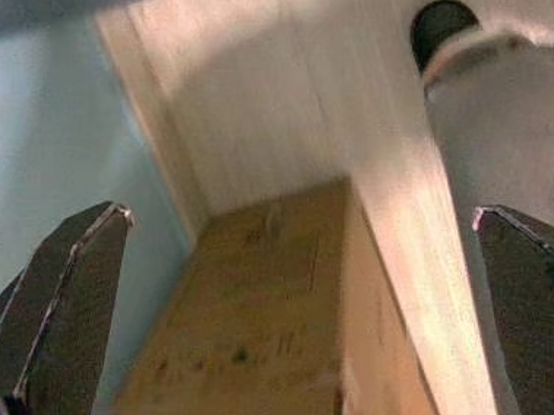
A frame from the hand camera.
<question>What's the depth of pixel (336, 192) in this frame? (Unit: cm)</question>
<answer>64.8 centimeters</answer>
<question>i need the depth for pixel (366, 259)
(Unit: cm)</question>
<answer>60.0 centimeters</answer>
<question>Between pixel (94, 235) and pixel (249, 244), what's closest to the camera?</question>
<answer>Pixel (94, 235)</answer>
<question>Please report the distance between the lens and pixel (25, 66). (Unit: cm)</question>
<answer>48.4 centimeters</answer>
